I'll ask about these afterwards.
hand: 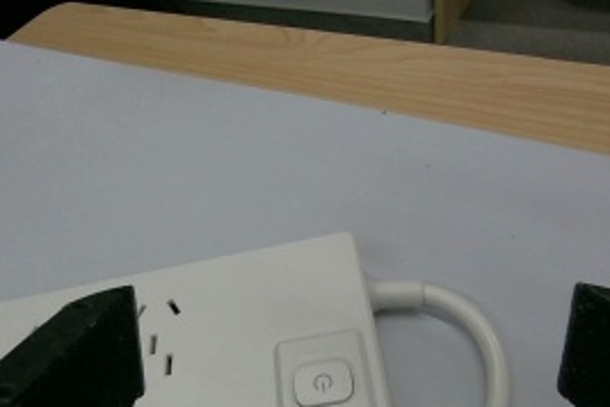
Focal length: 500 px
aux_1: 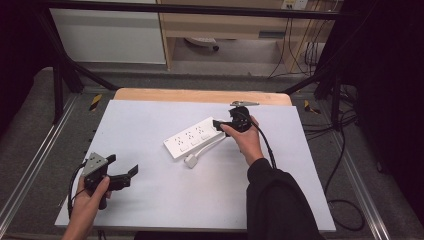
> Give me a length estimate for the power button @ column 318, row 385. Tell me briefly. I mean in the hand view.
2 centimeters, roughly.
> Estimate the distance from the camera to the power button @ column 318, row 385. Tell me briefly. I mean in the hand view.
I'd estimate 15 centimeters.
